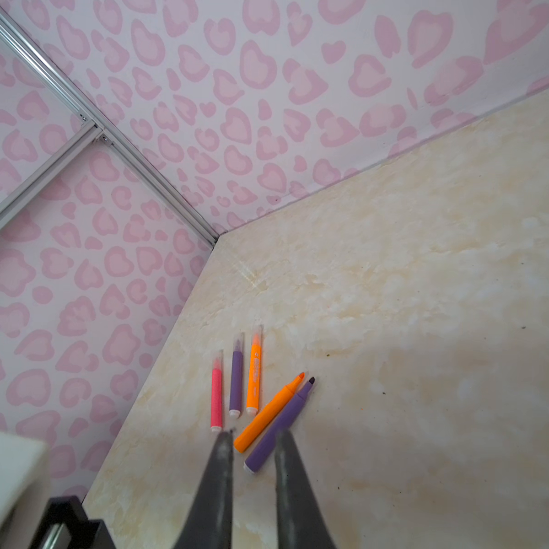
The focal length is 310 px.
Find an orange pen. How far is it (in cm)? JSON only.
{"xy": [258, 330], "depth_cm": 49.8}
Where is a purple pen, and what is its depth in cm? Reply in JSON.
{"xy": [291, 410], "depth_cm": 35.2}
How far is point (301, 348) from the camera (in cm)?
41.3
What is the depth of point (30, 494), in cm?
7.3
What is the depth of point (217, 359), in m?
0.519
